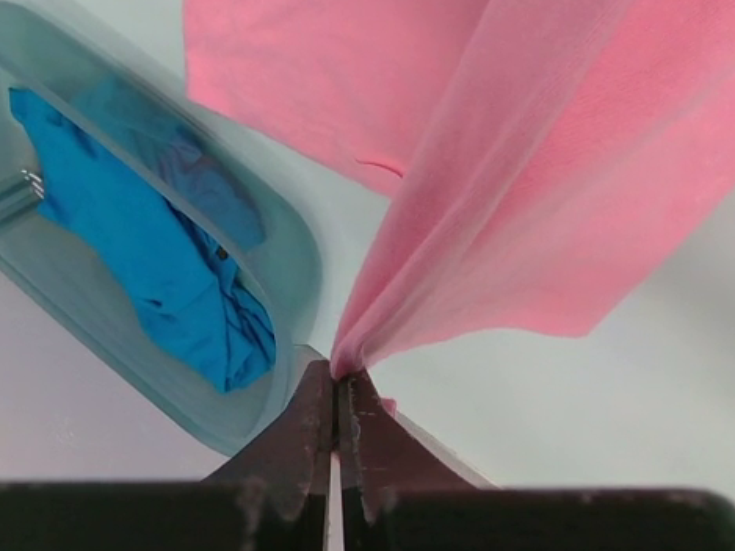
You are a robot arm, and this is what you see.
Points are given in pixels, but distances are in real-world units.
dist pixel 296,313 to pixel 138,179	138 millimeters
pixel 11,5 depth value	393 millimeters
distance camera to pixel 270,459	85 millimeters
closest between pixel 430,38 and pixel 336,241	pixel 430,38
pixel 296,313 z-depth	429 millimeters
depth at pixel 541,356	328 millimeters
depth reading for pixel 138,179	364 millimeters
